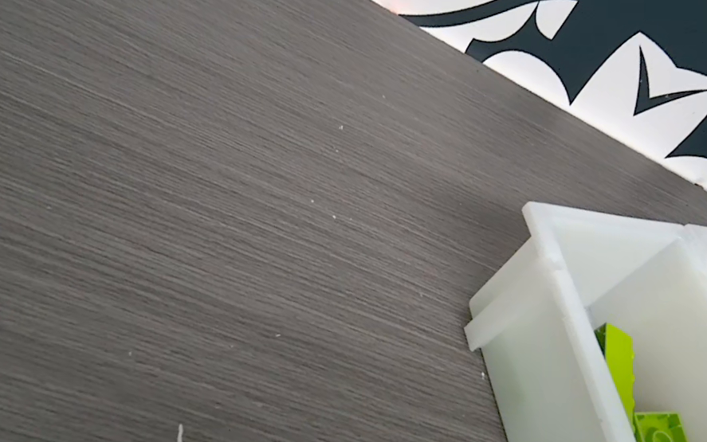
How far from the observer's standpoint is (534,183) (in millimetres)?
422

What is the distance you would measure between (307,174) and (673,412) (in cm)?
25.2

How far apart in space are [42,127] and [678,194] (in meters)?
0.515

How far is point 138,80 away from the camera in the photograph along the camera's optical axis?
1.072ft

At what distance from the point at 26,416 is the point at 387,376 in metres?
0.157

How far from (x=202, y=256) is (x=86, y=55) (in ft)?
0.442

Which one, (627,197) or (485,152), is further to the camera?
(627,197)

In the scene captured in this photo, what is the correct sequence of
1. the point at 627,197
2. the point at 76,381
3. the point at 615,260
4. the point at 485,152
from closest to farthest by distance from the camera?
the point at 76,381, the point at 615,260, the point at 485,152, the point at 627,197

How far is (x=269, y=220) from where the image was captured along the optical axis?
0.990 feet

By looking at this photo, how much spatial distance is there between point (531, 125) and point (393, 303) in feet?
0.799

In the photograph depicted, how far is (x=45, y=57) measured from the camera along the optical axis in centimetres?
31.0

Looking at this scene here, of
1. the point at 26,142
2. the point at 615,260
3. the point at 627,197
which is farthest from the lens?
the point at 627,197

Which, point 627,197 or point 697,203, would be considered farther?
point 697,203

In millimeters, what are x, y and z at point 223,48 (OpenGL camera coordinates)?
(-83, 103, -373)

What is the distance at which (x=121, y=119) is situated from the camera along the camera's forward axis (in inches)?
12.02

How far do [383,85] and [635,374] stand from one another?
25.9 centimetres

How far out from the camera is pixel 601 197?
0.447m

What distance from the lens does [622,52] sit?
0.514 meters

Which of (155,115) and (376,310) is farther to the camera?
(155,115)

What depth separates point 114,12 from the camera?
0.352 meters

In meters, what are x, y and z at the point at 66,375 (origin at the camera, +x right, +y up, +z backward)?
(-0.115, -0.059, -0.216)

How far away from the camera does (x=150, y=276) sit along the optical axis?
0.836 feet

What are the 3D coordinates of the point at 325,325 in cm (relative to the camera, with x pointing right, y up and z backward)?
(-1.3, -5.1, -27.4)
